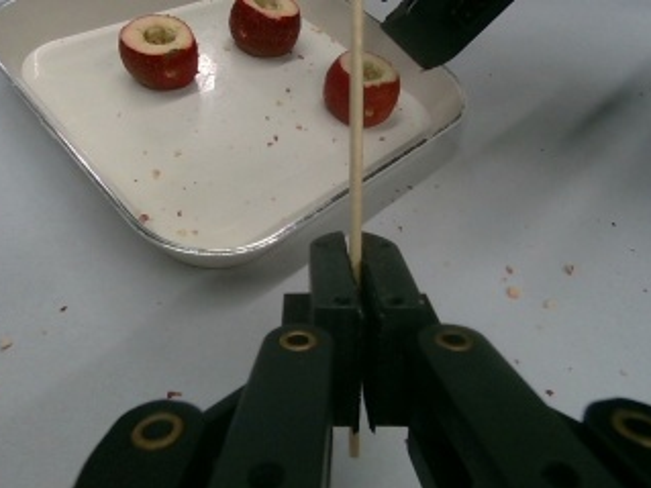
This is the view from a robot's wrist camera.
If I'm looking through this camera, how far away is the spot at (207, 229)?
around 14.2 cm
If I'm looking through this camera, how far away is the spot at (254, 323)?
around 13.0 cm
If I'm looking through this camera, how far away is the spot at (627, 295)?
around 16.6 cm
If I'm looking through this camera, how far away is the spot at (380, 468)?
around 11.3 cm
